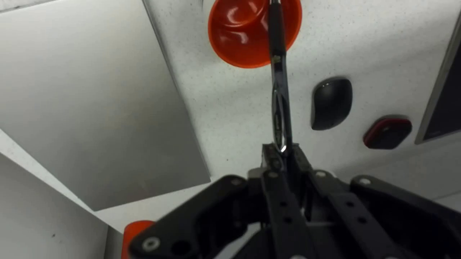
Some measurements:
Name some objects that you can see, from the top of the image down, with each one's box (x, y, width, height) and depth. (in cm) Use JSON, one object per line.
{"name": "orange plastic object", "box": [208, 0, 94, 68], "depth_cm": 31.3}
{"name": "black computer mouse", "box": [311, 78, 42, 52], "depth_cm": 41.1}

